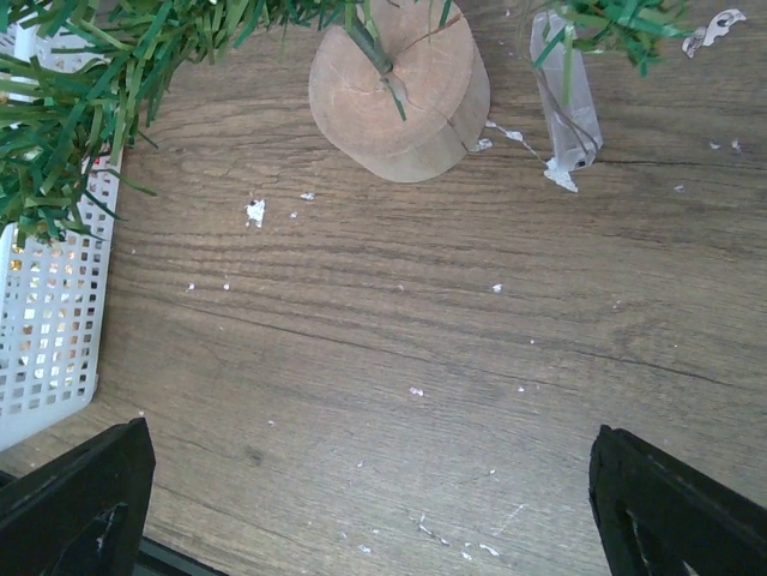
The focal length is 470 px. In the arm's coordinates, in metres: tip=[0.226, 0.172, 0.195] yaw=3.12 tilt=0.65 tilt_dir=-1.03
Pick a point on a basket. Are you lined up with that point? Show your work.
Basket: at (52, 305)
Spot straight below the gripper: (508, 378)
Gap right in the picture ~ -0.300 m
Gap up in the picture ~ 0.044 m
Picture right, in the arm's axes = (cos(yaw), sin(yaw)) = (cos(3.12), sin(3.12)) = (-1.000, 0.022)
Picture up, in the arm's axes = (-sin(yaw), cos(yaw)) = (-0.022, -1.000)
Move = gap right * picture right + gap up * picture up = -0.300 * (-1.000, 0.022) + 0.044 * (-0.022, -1.000) = (0.299, -0.051) m
Target = tip + move = (0.226, 0.172) + (0.299, -0.051) = (0.525, 0.121) m
Distance to move = sqrt(0.299**2 + (-0.051)**2) = 0.303 m
Lined up (within 0.02 m)? 0.303 >= 0.02, so no
